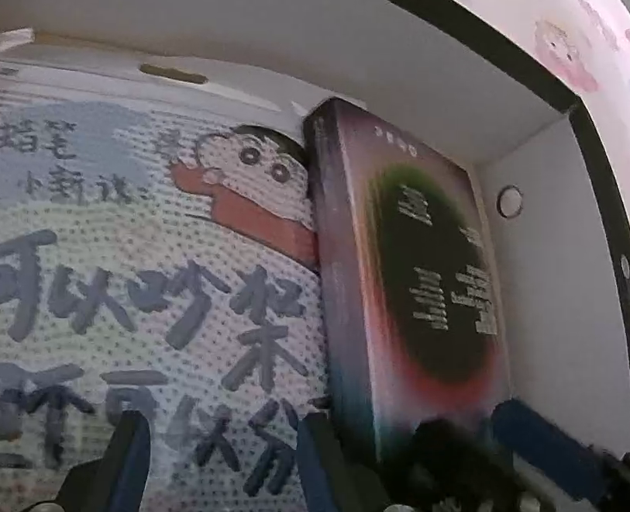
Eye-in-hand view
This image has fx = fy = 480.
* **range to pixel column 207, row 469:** 4.8in
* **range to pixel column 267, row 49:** 7.7in
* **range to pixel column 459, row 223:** 8.1in
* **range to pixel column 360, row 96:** 9.0in
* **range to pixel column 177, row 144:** 6.2in
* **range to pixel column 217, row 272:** 5.8in
